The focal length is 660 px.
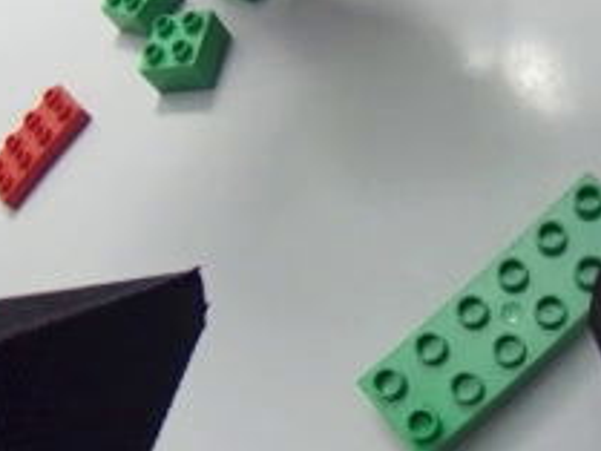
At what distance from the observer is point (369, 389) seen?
0.606 ft

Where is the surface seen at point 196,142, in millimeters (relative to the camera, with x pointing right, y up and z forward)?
(-45, 35, 279)

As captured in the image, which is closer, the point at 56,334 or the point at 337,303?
the point at 56,334

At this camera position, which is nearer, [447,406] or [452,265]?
[447,406]

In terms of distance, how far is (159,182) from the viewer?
0.28m

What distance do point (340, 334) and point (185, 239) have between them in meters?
0.08

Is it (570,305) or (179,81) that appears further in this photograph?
(179,81)

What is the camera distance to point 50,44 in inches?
14.16

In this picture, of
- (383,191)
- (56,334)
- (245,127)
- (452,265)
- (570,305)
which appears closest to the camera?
(56,334)

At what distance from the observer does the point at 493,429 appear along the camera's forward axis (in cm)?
18.6

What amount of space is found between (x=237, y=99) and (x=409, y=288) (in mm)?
118

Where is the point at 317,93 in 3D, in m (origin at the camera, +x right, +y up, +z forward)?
(0.007, 0.054, 0.262)

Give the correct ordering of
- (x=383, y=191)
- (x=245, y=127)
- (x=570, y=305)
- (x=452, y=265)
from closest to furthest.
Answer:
(x=570, y=305), (x=452, y=265), (x=383, y=191), (x=245, y=127)

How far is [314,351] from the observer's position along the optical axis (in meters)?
0.22

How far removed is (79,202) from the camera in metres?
0.29

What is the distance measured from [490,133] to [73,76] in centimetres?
22.8

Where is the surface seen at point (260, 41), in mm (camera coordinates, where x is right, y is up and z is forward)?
(-19, 83, 288)

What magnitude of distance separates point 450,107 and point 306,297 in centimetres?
8.7

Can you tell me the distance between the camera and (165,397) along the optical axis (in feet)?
0.34

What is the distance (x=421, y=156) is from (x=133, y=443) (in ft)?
0.55

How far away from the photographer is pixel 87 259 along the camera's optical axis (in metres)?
0.28

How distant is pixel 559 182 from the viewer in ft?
0.68
